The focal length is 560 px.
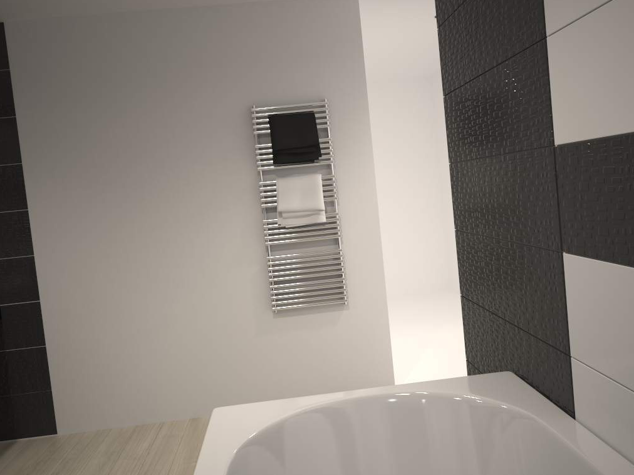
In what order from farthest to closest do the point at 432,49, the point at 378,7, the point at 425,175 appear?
the point at 425,175 → the point at 432,49 → the point at 378,7

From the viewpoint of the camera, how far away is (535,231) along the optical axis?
1.60m

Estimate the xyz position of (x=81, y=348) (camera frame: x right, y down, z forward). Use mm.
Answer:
(-1452, 682, 3444)

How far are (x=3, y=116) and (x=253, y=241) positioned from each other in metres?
1.66

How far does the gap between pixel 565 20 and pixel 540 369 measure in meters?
0.99

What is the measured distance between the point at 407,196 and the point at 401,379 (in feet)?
10.2

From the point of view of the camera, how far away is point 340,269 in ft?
11.5

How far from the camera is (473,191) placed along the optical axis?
81.7 inches

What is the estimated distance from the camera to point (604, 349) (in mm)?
1319

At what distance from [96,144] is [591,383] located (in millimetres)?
2959

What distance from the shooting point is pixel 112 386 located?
348 cm

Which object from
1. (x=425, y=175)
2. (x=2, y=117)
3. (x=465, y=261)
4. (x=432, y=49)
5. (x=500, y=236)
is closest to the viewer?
(x=500, y=236)

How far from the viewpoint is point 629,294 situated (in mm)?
1198

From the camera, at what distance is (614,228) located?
4.01 ft

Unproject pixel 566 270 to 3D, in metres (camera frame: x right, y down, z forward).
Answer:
(0.65, 0.09, 1.45)

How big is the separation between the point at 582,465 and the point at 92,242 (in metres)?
2.93

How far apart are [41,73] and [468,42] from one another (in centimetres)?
258

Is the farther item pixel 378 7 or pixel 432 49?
pixel 432 49

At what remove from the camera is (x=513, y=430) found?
1596 mm

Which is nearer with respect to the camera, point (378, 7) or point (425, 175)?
point (378, 7)

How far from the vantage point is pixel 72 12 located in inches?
127

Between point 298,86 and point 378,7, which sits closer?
point 298,86

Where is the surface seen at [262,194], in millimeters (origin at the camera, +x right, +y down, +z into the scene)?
(-332, -262, 3400)
